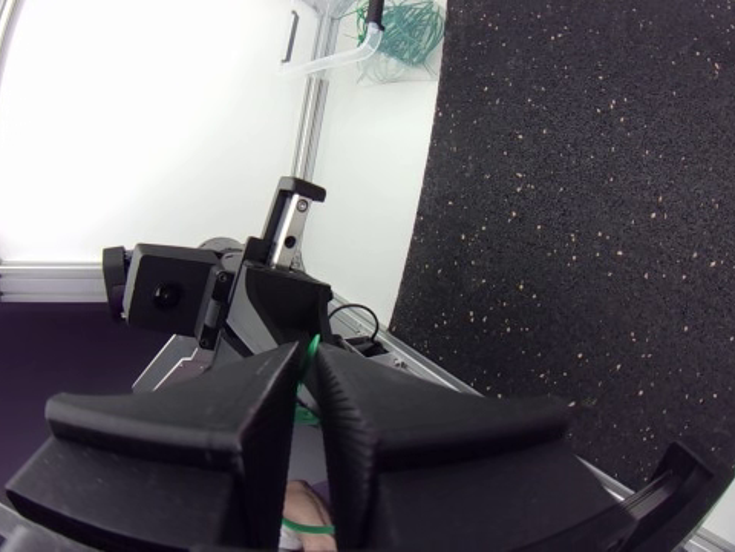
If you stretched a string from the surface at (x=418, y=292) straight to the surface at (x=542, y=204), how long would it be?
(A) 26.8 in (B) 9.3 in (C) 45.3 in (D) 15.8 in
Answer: (B)
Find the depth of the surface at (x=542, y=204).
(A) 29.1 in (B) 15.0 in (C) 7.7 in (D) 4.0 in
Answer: (B)
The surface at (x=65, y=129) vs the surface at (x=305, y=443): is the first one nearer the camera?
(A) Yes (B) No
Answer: (A)
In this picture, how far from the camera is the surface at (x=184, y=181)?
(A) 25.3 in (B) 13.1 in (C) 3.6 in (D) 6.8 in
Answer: (A)
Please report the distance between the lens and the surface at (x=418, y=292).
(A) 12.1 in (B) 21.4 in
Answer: (B)
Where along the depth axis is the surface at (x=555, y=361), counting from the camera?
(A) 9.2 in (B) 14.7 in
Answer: (B)
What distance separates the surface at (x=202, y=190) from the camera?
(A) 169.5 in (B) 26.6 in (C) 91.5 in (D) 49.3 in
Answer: (B)
